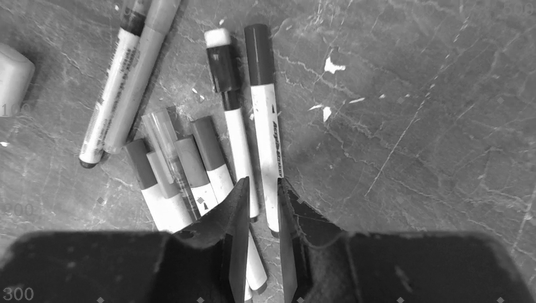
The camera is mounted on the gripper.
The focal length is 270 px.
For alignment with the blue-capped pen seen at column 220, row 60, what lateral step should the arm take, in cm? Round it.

left by 2

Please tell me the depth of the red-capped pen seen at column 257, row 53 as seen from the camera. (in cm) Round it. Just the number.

14

